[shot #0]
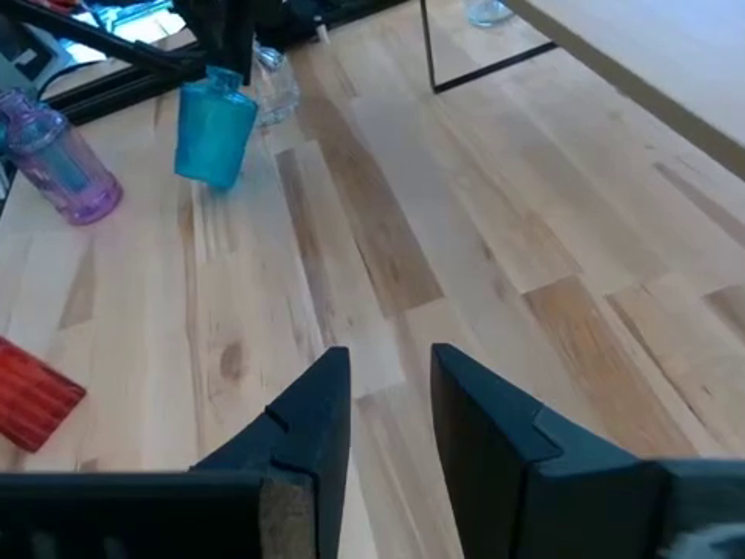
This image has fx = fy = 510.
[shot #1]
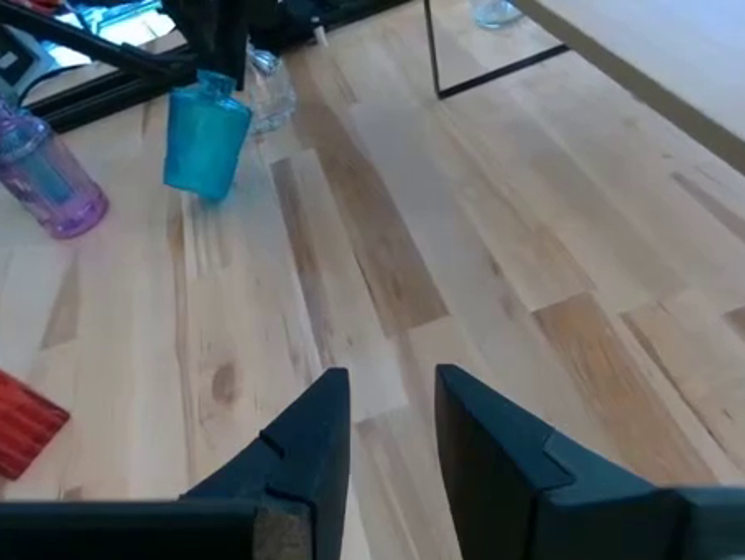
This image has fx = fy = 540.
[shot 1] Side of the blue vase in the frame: left.
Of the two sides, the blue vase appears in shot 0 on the left.
